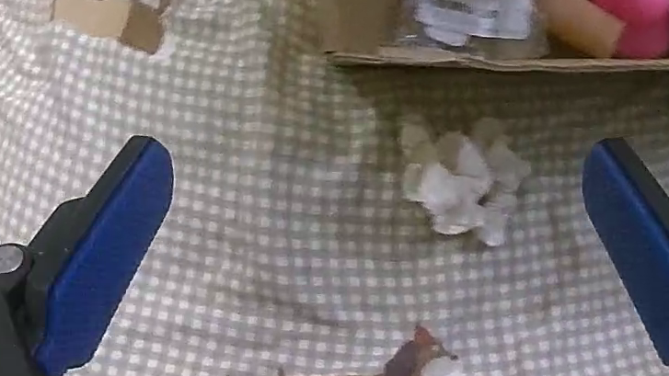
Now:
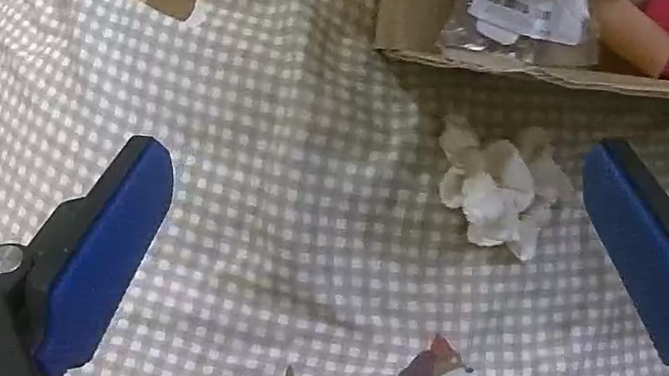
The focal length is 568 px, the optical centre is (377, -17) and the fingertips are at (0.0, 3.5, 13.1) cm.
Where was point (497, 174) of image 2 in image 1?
[450, 162]
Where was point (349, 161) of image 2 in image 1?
[315, 167]
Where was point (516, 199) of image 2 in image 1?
[472, 184]
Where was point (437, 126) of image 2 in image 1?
[395, 126]
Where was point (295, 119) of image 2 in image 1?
[262, 134]
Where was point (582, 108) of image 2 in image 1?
[535, 96]
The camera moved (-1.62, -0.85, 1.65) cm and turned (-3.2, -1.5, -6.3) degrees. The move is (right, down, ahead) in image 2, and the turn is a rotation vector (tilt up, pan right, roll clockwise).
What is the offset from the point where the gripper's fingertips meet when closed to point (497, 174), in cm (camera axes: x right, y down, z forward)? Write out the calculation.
Same point in image 1: (450, 162)
Lens distortion: too large to triangulate
Depth by eye ~ 18.8 cm
Right of the camera ~ 4.2 cm
Down from the camera ~ 6.7 cm
Offset = (right, down, depth) - fingertips = (4.2, 6.7, 18.8) - (0.0, 3.5, 13.1) = (4.2, 3.2, 5.7) cm
Between the fingers? no
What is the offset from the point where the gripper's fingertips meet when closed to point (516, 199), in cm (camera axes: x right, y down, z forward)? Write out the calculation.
Same point in image 1: (472, 184)
Lens distortion: too large to triangulate
Depth by eye ~ 18.7 cm
Right of the camera ~ 4.9 cm
Down from the camera ~ 7.7 cm
Offset = (right, down, depth) - fingertips = (4.9, 7.7, 18.7) - (0.0, 3.5, 13.1) = (4.9, 4.2, 5.6) cm
Between the fingers? no
